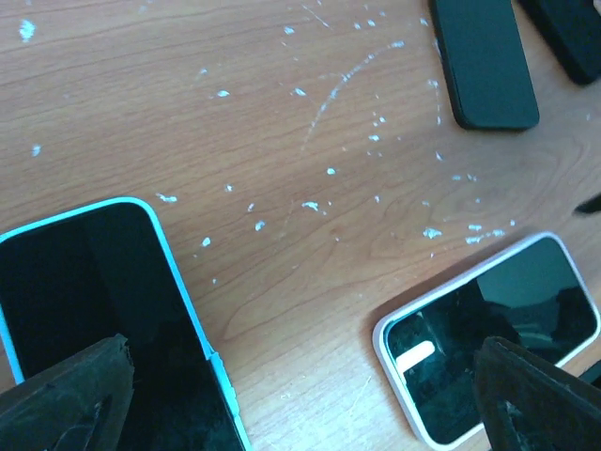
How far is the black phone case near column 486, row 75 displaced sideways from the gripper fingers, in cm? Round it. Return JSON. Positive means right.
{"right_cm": 14}

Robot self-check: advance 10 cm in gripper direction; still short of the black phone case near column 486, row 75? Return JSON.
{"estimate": true}

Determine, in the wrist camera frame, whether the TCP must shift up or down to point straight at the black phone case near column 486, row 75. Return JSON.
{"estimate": "up"}

